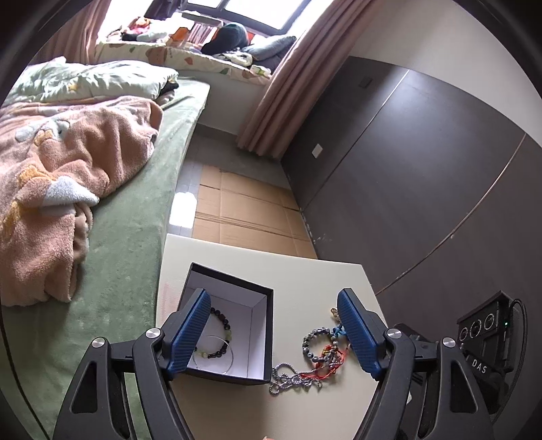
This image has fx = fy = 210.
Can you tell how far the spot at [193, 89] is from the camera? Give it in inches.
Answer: 35.2 inches.
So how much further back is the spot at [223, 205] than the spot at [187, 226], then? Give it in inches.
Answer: 8.0 inches.
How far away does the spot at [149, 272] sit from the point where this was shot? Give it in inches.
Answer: 9.5 inches.
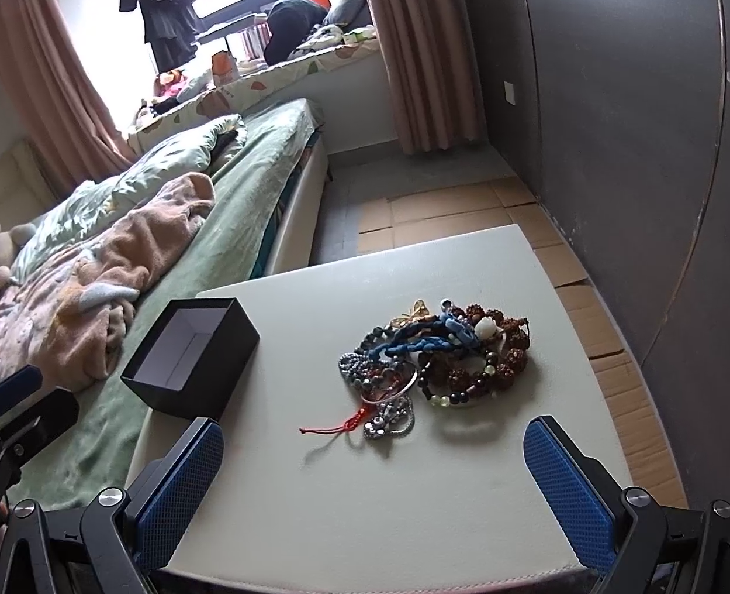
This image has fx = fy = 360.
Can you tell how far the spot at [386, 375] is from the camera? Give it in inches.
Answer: 11.1 inches.
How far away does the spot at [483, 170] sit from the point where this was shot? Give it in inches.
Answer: 57.1 inches.
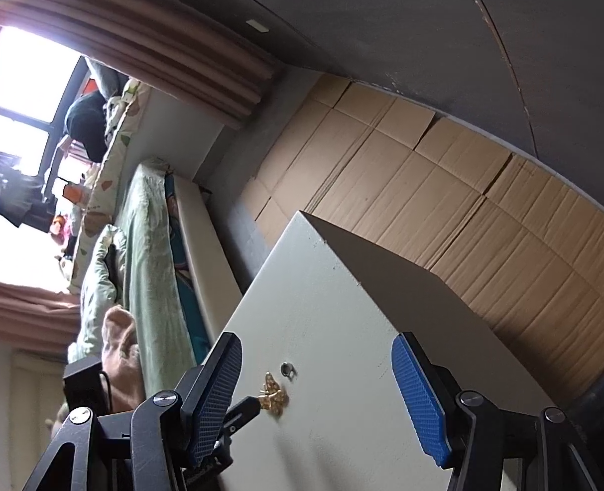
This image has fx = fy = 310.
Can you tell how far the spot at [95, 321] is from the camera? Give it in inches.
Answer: 31.9 inches.
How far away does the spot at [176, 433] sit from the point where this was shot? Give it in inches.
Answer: 2.6 inches.
